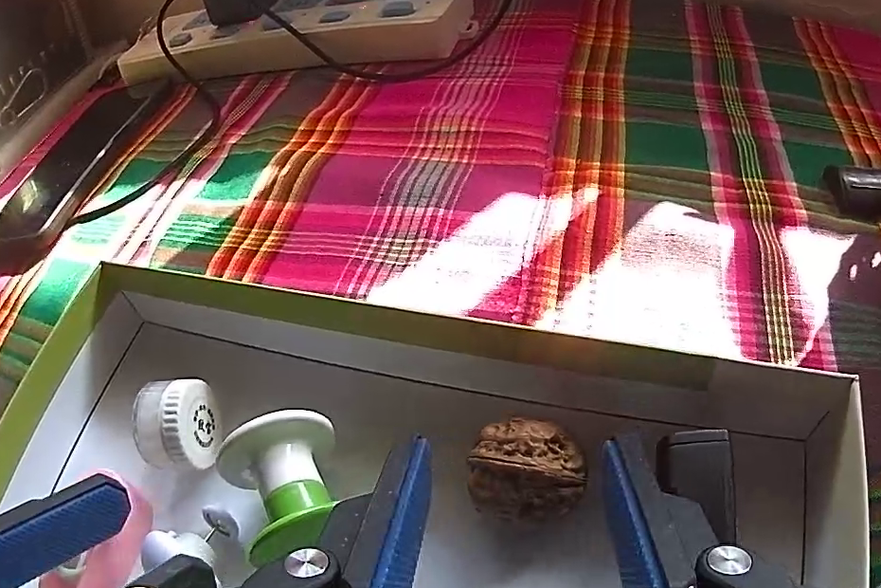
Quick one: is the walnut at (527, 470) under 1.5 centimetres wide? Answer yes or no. No
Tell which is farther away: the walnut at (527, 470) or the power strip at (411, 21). The power strip
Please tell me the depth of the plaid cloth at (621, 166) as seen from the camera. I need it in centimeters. 23.7 centimetres
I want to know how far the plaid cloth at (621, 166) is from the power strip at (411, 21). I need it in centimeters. 14.9 centimetres
